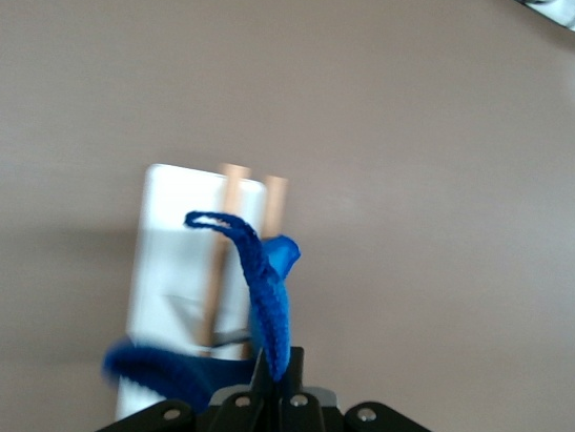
Prompt: Using depth, how far is pixel x=484, y=360 from the towel @ x=266, y=290? Tell me briefly.
Response: As the crow flies, pixel x=484, y=360 to the towel @ x=266, y=290 is 56.3 cm.

Prompt: If I'm looking through this camera, how far away is pixel x=343, y=11? Tell me briefly.
Response: The camera sees pixel x=343, y=11 at a depth of 45.3 cm.

Prompt: For the log: distance between pixel x=355, y=37 and pixel x=23, y=6? Tell me briefly.
Response: Between pixel x=355, y=37 and pixel x=23, y=6, the distance is 31.2 cm.

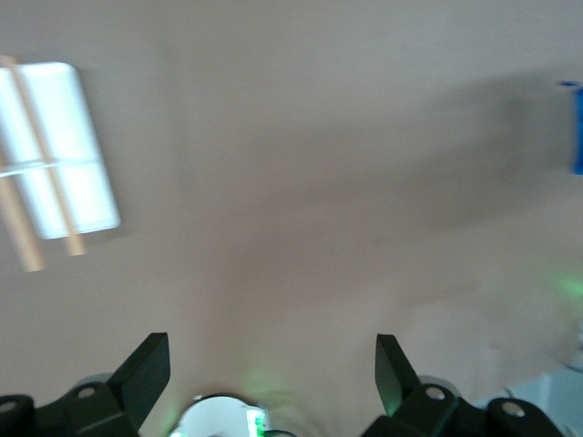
Prompt: Using depth, how far is pixel x=371, y=143 from pixel x=119, y=411? Tell me briefly.
Response: As the crow flies, pixel x=371, y=143 to pixel x=119, y=411 is 59.0 cm.

Prompt: If I'm looking through this camera, how far away is pixel x=372, y=57? Tell me briefly.
Response: The camera sees pixel x=372, y=57 at a depth of 57.9 cm.

Prompt: For the log: distance between pixel x=552, y=288 and pixel x=372, y=57? Tell me briefly.
Response: Between pixel x=552, y=288 and pixel x=372, y=57, the distance is 70.9 cm.

